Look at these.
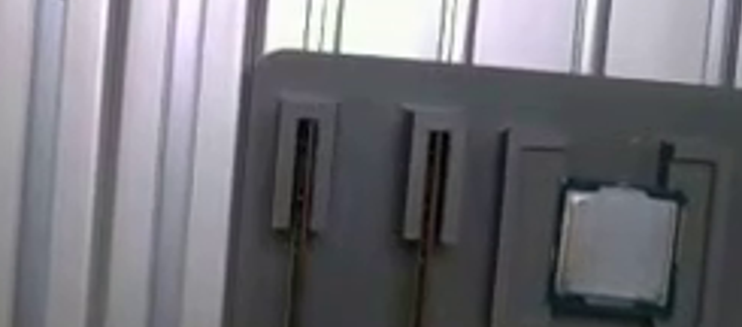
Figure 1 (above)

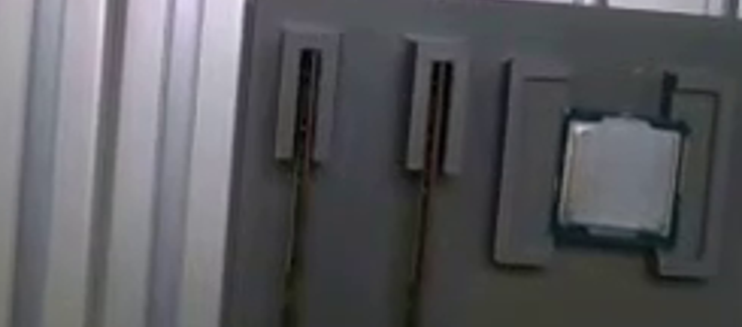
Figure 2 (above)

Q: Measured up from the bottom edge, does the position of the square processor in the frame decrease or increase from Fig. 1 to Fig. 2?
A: increase
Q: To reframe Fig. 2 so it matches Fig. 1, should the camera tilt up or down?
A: up
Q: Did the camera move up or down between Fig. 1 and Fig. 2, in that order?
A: down
